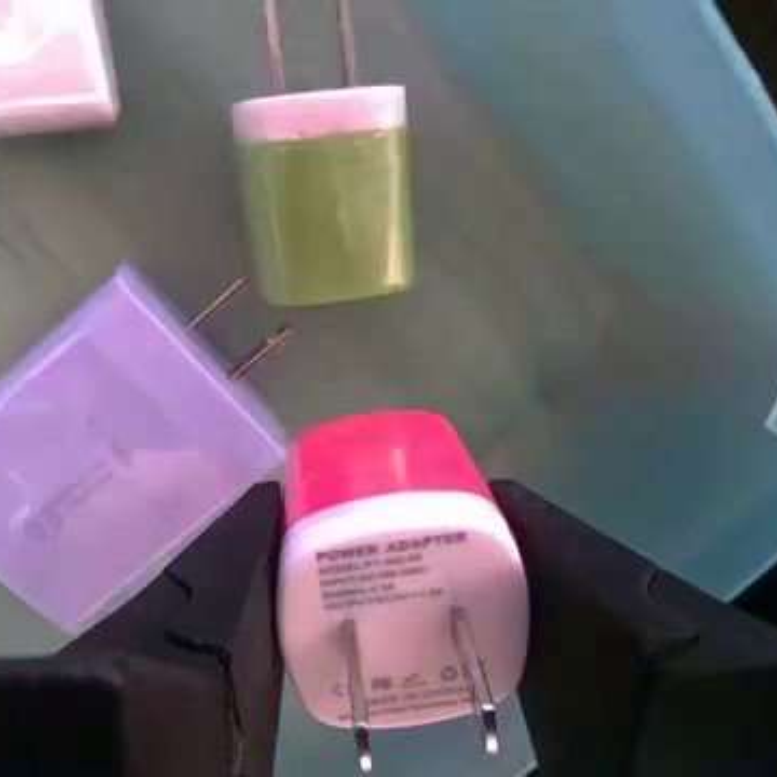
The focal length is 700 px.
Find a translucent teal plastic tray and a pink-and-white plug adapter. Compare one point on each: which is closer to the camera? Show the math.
Translucent teal plastic tray: at (665, 281), depth: about 15.2 cm
Pink-and-white plug adapter: at (398, 566), depth: about 8.0 cm
Comparison: 8.0 < 15.2
Closer: pink-and-white plug adapter
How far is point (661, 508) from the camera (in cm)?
17.2
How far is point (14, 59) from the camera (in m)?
0.103
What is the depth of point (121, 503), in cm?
13.0
